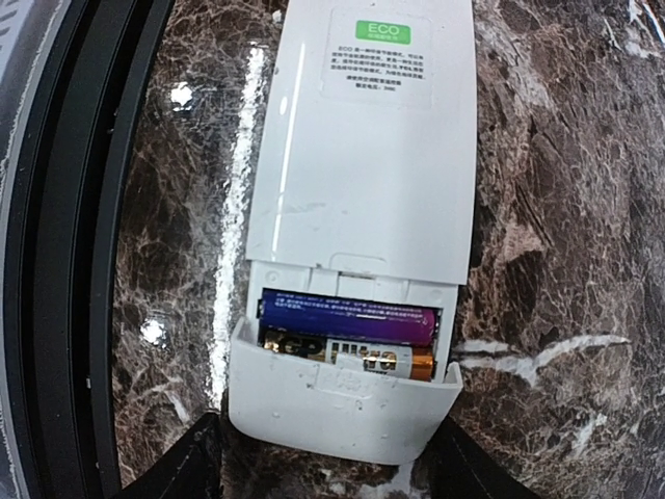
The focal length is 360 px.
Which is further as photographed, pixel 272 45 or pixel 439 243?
pixel 272 45

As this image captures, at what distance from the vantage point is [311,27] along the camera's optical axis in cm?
8.4

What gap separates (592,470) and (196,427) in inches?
5.70

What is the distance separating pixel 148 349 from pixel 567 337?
0.135 m

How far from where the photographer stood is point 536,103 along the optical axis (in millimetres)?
98

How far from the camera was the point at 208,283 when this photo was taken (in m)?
0.100

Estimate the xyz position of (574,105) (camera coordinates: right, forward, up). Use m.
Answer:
(0.089, 0.097, 0.051)

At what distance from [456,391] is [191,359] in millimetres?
75

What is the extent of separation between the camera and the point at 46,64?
10.4 cm

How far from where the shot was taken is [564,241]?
0.096 m

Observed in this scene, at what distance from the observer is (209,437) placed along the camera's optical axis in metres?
0.083

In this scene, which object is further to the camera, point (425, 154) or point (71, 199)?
point (71, 199)

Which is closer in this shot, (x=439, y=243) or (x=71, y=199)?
(x=439, y=243)

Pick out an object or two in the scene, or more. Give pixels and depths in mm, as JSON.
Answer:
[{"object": "white cover plate", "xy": [343, 411], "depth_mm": 77}]

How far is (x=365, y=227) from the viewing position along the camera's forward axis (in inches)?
3.20

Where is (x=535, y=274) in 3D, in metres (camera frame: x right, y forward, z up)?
(0.066, 0.096, -0.008)

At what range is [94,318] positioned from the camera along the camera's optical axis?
3.96 inches
